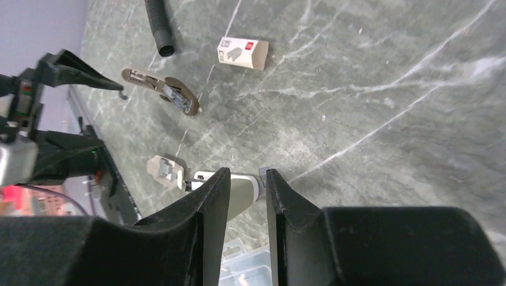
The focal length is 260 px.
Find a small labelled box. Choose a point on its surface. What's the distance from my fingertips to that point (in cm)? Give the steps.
Where the fingertips would meet: pixel (247, 174), depth ≈ 14.9 cm
Small labelled box: pixel (241, 52), depth ≈ 26.1 cm
Ahead = object depth − fingertip depth = 26.1 − 14.9 = 11.2 cm
Right of the fingertips ≈ -1.1 cm
Down from the fingertips ≈ -10.9 cm
Distance = √(ahead² + right² + down²) = √(11.2² + (-1.1)² + (-10.9)²) = 15.7 cm
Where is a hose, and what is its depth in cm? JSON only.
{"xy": [160, 28], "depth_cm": 36.5}
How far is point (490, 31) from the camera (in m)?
0.156
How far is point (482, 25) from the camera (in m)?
0.158
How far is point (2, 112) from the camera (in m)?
0.251
